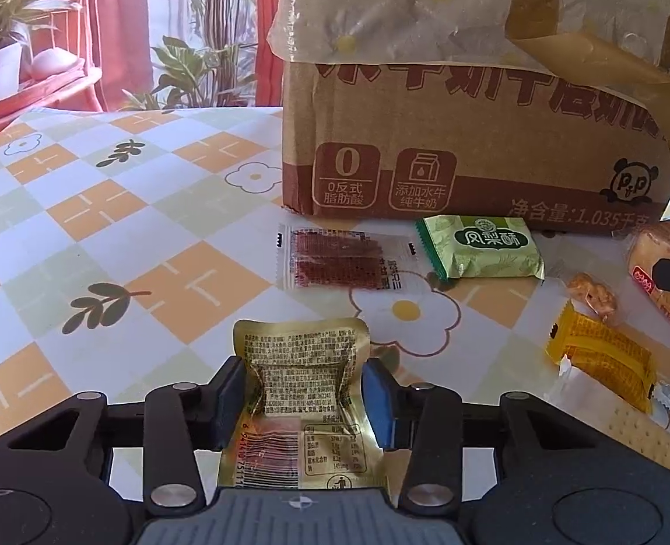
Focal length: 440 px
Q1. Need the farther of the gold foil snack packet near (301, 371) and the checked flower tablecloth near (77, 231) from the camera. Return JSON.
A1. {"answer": "checked flower tablecloth"}

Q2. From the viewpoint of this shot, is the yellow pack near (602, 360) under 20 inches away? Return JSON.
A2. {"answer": true}

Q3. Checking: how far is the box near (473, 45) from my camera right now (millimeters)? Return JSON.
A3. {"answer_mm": 186}

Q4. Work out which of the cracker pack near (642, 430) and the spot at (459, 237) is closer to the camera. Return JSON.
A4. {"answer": "cracker pack near (642, 430)"}

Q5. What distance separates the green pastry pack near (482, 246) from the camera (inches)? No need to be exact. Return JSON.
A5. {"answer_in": 9}

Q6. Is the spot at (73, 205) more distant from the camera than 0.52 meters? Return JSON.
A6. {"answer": false}

